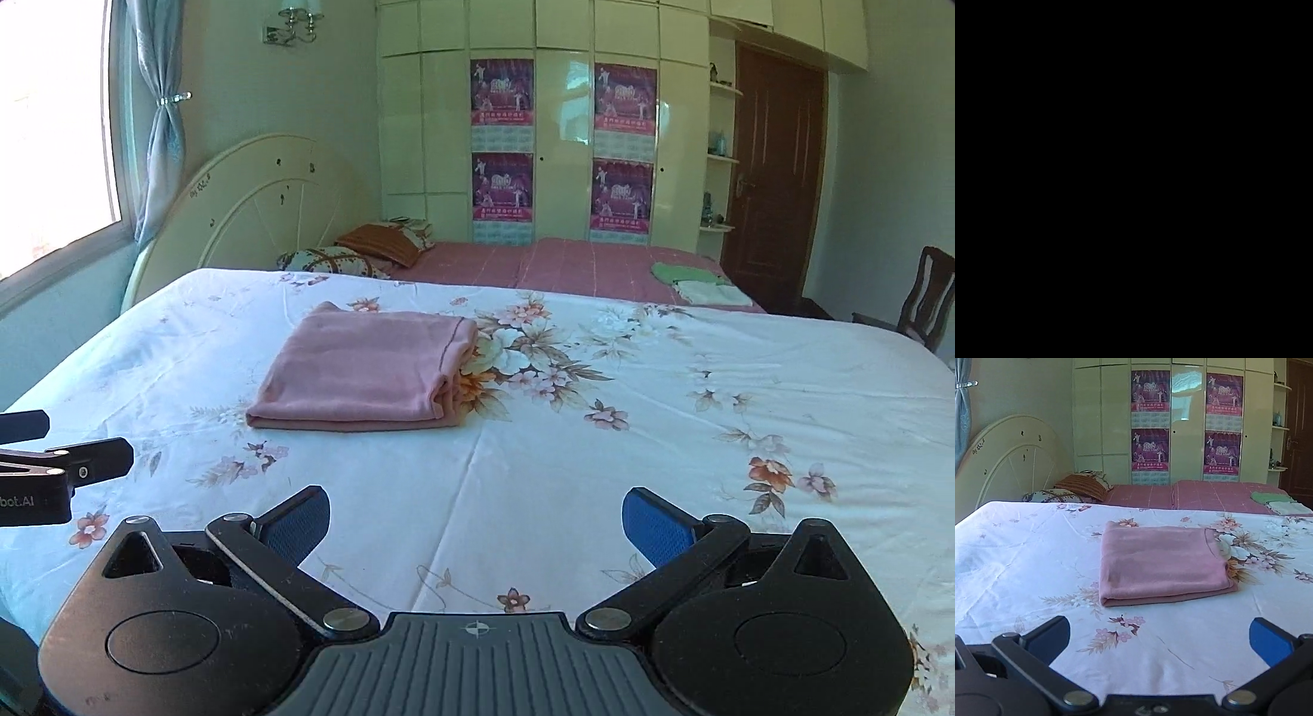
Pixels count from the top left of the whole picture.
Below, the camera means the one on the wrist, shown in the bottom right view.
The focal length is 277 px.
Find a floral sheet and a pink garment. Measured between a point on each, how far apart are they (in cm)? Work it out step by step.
Floral sheet: pixel (1002, 562), depth ≈ 56.4 cm
Pink garment: pixel (1164, 562), depth ≈ 54.5 cm
Offset in the image plane ≈ 37.6 cm
Depth offset = 56.4 - 54.5 = 1.9 cm
Total distance = √(offset in the image plane² + depth offset²) = √(37.6² + 1.9²) = 37.6 cm
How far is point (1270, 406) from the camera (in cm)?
243.6
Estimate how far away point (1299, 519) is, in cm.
81.9
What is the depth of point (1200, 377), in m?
2.310
